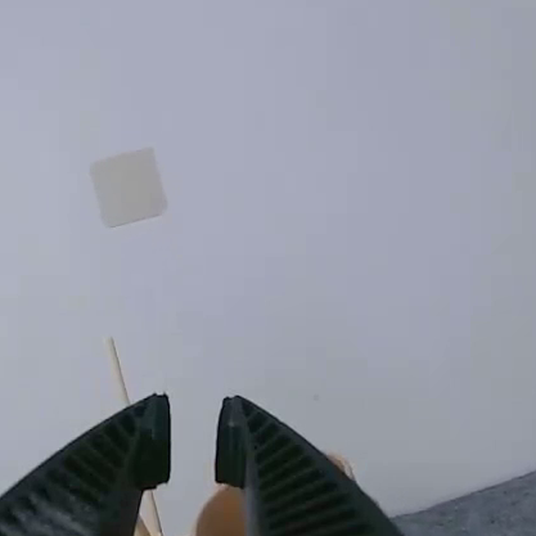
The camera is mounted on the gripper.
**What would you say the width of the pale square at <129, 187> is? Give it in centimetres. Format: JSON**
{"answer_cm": 5.6}

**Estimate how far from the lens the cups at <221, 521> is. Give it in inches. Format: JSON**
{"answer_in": 10.7}

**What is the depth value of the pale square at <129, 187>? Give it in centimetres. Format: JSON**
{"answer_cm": 49.8}

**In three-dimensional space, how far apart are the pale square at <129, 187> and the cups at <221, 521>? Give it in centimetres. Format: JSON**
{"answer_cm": 31.1}

